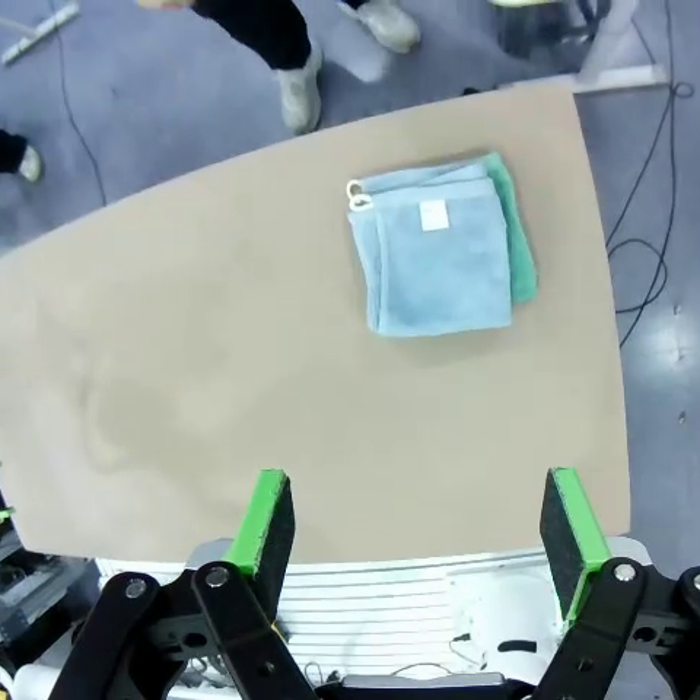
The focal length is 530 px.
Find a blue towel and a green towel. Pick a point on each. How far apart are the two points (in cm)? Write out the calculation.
Blue towel: at (430, 232), depth: about 61.4 cm
Green towel: at (521, 258), depth: about 59.6 cm
Offset in the image plane: about 11.0 cm
Depth offset = 61.4 - 59.6 = 1.8 cm
Straight-line distance = sqrt(offset in the image plane^2 + depth offset^2) = sqrt(11.0^2 + 1.8^2) = 11.1 cm
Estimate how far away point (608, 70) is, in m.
1.31
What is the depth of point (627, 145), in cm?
136.1
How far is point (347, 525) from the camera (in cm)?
73.6
